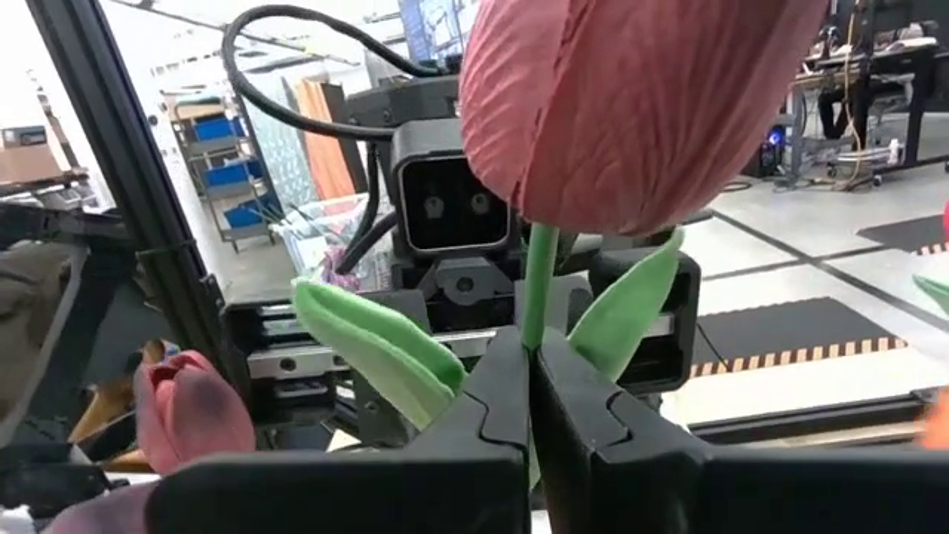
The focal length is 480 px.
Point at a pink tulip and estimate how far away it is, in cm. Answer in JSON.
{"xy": [623, 103], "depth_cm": 7.0}
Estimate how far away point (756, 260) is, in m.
2.950
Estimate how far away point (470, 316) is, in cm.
20.7
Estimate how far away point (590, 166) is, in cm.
7.6
